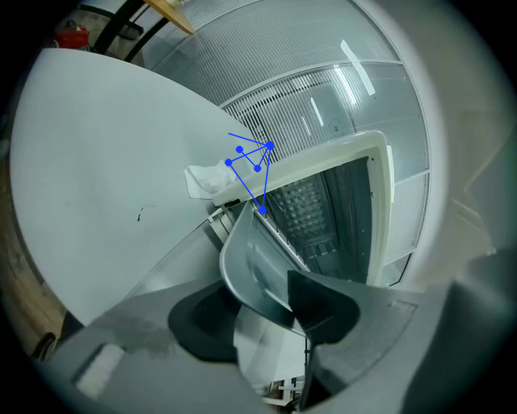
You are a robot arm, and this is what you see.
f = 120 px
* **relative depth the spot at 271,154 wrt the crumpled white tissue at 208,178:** 673 millimetres
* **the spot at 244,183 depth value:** 152 millimetres
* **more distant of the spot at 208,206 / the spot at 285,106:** the spot at 285,106
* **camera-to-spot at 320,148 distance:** 123 millimetres
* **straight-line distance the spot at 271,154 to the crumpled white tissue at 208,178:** 781 millimetres
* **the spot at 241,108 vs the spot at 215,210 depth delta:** 550 millimetres
